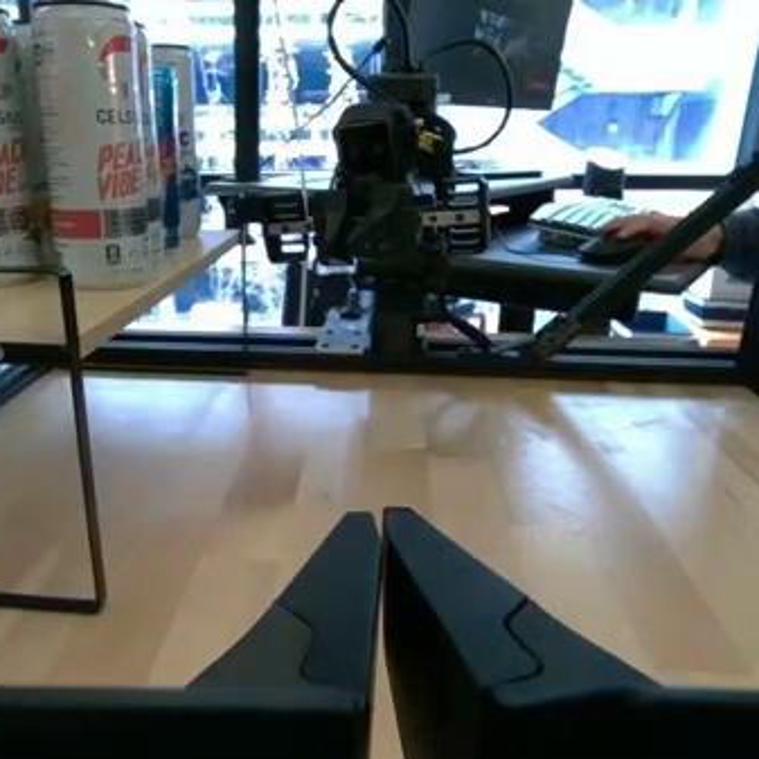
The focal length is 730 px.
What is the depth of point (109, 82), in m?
0.405
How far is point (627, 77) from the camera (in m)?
2.799
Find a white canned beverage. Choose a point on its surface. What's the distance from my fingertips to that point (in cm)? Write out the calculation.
Where the fingertips would meet: pixel (367, 541), depth: about 11.0 cm
White canned beverage: pixel (91, 91), depth: about 40.3 cm
Forward = object depth - fingertip depth = 40.3 - 11.0 = 29.3 cm
Right of the fingertips: about -12.6 cm
Down from the fingertips: about -19.8 cm
Total distance = sqrt(forward^2 + right^2 + down^2) = sqrt(29.3^2 + (-12.6)^2 + (-19.8)^2) = 37.5 cm
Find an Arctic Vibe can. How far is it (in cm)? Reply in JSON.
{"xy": [145, 43], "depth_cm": 43.0}
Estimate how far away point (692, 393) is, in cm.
69.5
